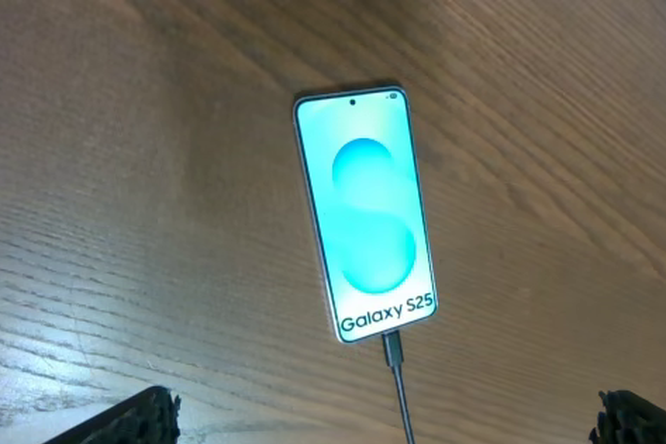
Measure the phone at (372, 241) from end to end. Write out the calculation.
Physical size ≈ 14.4 cm
Edge pixels: (348, 92), (387, 330)
Size in the image = sqrt((387 - 348)^2 + (330 - 92)^2) = 241 px
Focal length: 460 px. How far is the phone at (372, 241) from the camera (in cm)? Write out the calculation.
Distance = focal length * physical size / size in the image = 460 * 14.4 / 241 = 27.5 cm
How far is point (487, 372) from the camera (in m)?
0.340
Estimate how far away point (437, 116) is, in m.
0.293
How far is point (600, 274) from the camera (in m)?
0.377
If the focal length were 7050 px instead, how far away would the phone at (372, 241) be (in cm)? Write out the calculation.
Distance = focal length * physical size / size in the image = 7050 * 14.4 / 241 = 421.2 cm
